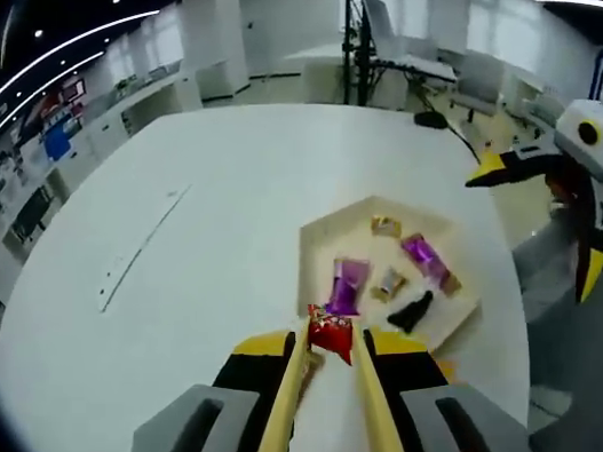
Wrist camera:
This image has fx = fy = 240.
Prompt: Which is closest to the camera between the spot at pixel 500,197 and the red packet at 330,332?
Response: The red packet at 330,332.

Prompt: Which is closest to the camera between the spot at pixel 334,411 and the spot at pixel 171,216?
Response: The spot at pixel 334,411.

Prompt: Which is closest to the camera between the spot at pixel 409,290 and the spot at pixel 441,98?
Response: The spot at pixel 409,290.

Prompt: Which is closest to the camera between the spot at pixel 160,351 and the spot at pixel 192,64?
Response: The spot at pixel 160,351.

